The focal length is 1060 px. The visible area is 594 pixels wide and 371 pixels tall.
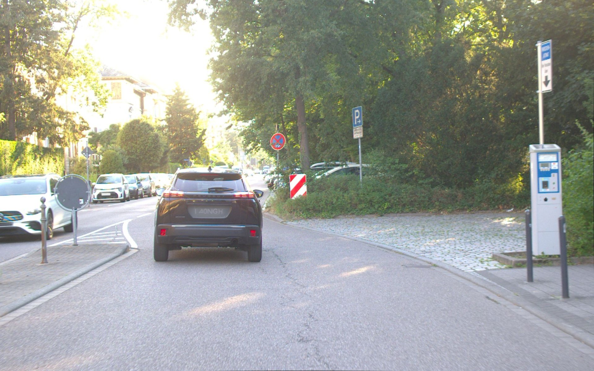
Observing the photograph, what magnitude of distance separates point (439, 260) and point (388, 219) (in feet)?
40.2

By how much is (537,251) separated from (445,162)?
1442 cm

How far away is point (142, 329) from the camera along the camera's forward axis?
10.0m

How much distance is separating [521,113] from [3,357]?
970 inches

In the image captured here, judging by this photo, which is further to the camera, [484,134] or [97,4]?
[97,4]

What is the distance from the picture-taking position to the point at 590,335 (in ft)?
31.9

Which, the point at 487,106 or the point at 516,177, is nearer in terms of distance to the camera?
the point at 487,106

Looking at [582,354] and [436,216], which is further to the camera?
[436,216]

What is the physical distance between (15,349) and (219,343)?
5.69 feet

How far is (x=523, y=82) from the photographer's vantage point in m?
32.0

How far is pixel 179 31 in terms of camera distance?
117 ft

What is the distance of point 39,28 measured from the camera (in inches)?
2442

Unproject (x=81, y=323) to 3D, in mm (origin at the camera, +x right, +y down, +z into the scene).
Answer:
(-2076, 1372, 10317)

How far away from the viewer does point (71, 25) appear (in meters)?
61.4

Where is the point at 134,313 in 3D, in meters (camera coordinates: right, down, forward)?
(-1.69, 1.38, 11.16)

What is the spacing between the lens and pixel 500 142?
32.5 meters

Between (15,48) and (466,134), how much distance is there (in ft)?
130

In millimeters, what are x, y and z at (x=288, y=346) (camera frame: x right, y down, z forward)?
(-56, 1414, 9141)

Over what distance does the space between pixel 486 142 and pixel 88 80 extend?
40.8m

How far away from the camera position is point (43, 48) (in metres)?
61.3

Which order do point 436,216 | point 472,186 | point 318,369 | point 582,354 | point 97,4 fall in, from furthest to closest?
point 97,4 → point 472,186 → point 436,216 → point 582,354 → point 318,369

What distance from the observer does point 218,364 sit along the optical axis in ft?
27.4

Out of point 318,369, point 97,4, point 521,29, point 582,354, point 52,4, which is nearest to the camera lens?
point 318,369
